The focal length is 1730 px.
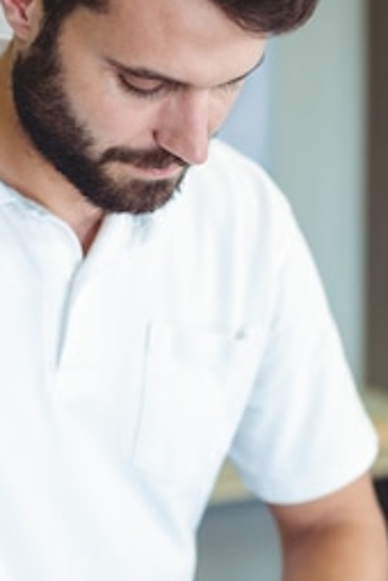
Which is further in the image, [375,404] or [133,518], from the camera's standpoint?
[375,404]

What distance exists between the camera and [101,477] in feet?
5.34

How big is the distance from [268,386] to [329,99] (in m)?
1.91

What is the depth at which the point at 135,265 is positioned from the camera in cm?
166

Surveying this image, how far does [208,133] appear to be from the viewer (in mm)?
1461

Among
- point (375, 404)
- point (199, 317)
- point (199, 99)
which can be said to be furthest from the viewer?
point (375, 404)

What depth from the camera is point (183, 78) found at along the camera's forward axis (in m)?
1.41

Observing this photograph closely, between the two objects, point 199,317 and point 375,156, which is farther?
point 375,156

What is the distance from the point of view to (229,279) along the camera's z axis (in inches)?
68.2

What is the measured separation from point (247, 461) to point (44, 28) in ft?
1.90

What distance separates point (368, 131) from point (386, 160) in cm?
8

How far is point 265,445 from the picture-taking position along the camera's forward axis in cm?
181

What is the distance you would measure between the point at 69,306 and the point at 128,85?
0.25m

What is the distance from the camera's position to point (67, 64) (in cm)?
145

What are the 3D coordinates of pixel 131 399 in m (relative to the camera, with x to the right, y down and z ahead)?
(-0.06, 0.10, 1.64)

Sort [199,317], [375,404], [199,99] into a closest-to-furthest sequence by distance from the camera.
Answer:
1. [199,99]
2. [199,317]
3. [375,404]

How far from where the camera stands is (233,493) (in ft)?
9.78

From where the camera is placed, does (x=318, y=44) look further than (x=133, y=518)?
Yes

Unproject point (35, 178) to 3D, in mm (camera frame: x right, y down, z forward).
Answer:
(-145, -102, 1585)

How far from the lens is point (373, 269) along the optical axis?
3.68 meters

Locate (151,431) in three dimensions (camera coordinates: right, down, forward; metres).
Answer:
(-0.04, 0.14, 1.65)

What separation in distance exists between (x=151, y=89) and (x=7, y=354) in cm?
29

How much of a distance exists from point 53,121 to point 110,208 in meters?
0.09
